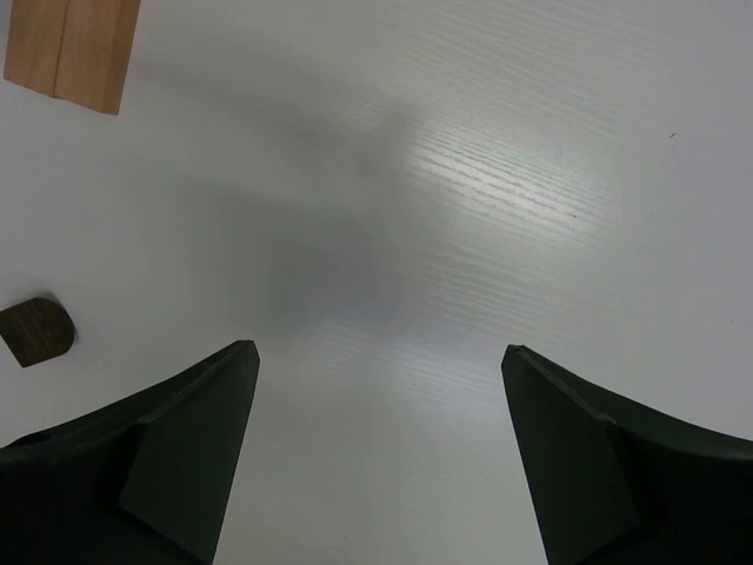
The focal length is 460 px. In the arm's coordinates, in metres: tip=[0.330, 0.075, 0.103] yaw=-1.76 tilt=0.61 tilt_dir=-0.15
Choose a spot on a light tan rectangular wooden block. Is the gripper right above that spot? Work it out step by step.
Light tan rectangular wooden block: at (100, 26)
Going straight down, the gripper lands at: (383, 275)
Gap right in the image: about -0.135 m
Gap up in the image: about 0.125 m
Image right, in the arm's axes = (cos(yaw), sin(yaw)) = (cos(-1.76), sin(-1.76)) = (-0.188, -0.982)
Image up, in the arm's axes = (-sin(yaw), cos(yaw)) = (0.982, -0.188)
Move = gap right * image right + gap up * image up = -0.135 * (-0.188, -0.982) + 0.125 * (0.982, -0.188) = (0.148, 0.109) m
Goal = tip + move = (0.330, 0.075) + (0.148, 0.109) = (0.478, 0.184) m
Distance to move = sqrt(0.148^2 + 0.109^2) = 0.184 m
Lined up (within 0.02 m)? 0.184 >= 0.02, so no
